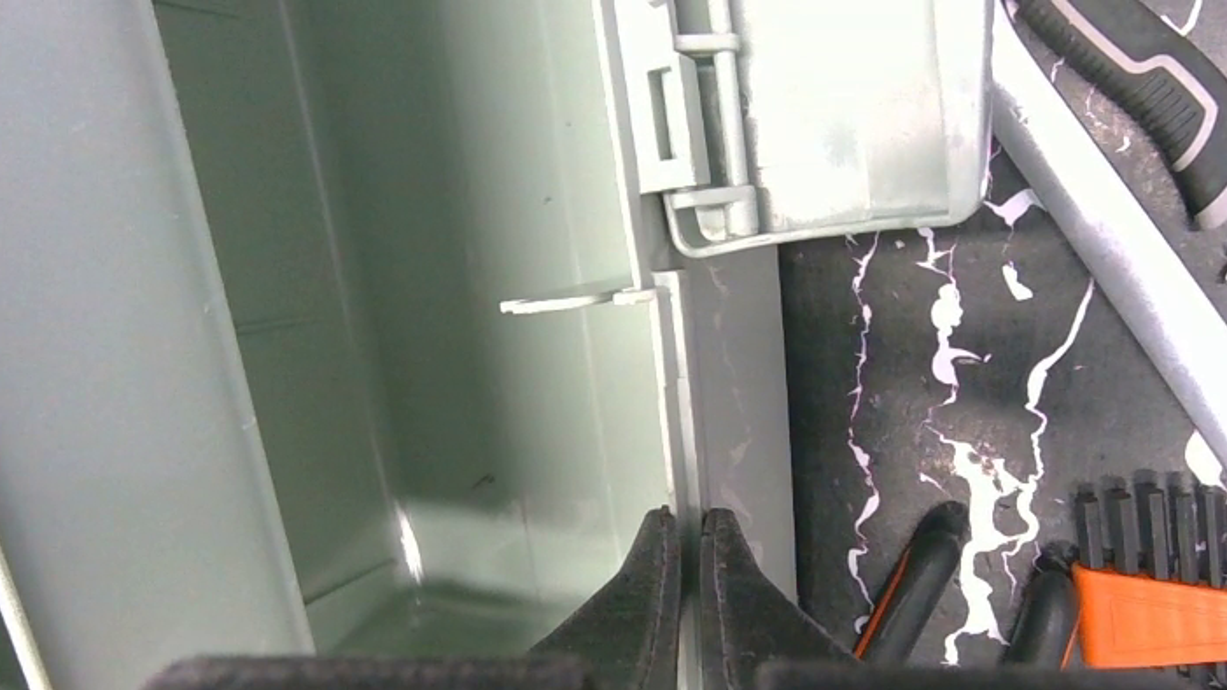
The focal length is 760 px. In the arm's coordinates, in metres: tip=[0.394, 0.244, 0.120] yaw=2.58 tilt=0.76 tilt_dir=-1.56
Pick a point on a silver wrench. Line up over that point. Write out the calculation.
Silver wrench: pixel (1170, 335)
Going straight down, the gripper lands at: (843, 415)
Offset right in the image ≈ 0.085 m
Offset up in the image ≈ 0.031 m
Image right, in the arm's axes = (cos(yaw), sin(yaw)) = (cos(2.58), sin(2.58)) = (-0.846, 0.533)
Image up, in the arm's axes = (-sin(yaw), cos(yaw)) = (-0.533, -0.846)
Move = offset right × image right + offset up × image up = 0.085 × (-0.846, 0.533) + 0.031 × (-0.533, -0.846) = (-0.088, 0.019) m
New position = tip + move = (0.394, 0.244) + (-0.088, 0.019) = (0.306, 0.263) m
Distance to move = √((-0.088)² + 0.019²) = 0.090 m
Already lined up (within 0.02 m)? 0.090 ≥ 0.02, so no
